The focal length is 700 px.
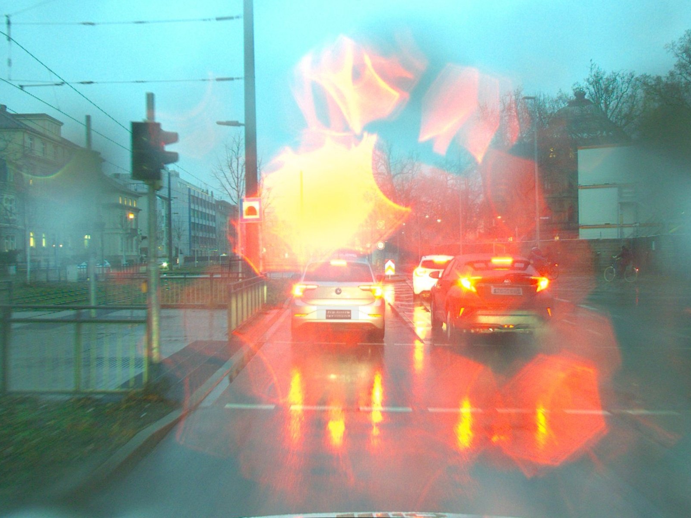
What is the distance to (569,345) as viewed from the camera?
11.1m

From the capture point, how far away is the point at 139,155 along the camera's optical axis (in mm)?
9166

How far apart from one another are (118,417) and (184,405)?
2.45 ft

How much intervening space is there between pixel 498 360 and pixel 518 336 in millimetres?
485

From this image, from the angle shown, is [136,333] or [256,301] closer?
[136,333]

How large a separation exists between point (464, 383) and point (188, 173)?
950 centimetres

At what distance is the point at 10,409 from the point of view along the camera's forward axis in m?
6.59

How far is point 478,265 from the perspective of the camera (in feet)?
37.5

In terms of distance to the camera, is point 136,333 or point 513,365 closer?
point 136,333

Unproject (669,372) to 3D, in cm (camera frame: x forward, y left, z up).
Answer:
(926, -432, -145)

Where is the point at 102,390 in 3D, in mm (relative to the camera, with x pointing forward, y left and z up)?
(7024, 2438, -1252)

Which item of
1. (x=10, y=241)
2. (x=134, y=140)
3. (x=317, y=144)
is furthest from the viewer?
(x=10, y=241)

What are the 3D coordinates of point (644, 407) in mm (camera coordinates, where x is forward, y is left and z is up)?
(7123, -3069, -1457)

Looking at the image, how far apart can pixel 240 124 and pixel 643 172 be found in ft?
132

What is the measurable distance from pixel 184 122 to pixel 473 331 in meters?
9.56

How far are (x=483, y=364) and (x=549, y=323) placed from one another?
4.01ft

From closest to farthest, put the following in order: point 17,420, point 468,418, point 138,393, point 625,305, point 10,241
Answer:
1. point 17,420
2. point 138,393
3. point 468,418
4. point 625,305
5. point 10,241

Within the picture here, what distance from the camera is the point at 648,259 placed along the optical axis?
37.7m

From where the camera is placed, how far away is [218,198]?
58.1 ft

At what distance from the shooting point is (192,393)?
754 cm

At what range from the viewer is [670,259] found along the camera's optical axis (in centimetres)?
3455

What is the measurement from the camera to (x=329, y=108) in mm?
17728

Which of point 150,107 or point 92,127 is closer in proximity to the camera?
point 150,107
